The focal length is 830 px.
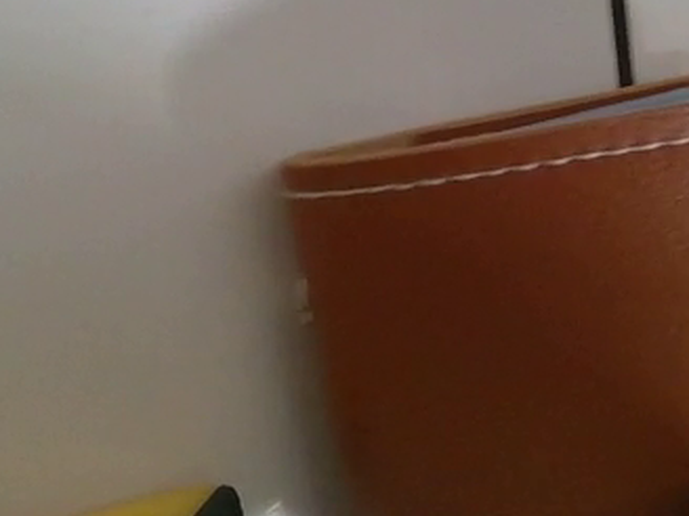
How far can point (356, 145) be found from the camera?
0.10 meters

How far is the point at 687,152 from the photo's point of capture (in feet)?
0.25

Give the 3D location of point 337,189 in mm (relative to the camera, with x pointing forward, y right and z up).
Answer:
(85, -1, 7)

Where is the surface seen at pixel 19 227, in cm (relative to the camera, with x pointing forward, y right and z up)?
(8.4, -3.1, 0.3)

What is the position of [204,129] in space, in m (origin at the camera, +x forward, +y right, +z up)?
(0.091, -0.015, 0.014)

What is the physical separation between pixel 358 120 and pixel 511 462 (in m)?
0.04

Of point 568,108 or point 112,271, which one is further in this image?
point 568,108

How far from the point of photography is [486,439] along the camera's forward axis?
0.09 m

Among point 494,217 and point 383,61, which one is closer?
point 494,217

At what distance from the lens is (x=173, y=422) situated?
9.4cm

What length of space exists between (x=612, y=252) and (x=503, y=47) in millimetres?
41

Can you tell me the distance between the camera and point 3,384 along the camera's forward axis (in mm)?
85

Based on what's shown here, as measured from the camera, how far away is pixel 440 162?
8.1cm

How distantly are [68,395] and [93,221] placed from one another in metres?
0.02

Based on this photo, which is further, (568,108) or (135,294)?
(568,108)

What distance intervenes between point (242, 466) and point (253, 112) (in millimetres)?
41

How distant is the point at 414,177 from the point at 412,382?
0.02 m

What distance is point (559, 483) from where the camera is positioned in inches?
3.54

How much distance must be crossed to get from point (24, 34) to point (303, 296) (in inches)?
1.59

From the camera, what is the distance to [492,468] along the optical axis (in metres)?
0.09

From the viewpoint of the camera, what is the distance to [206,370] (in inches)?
3.76
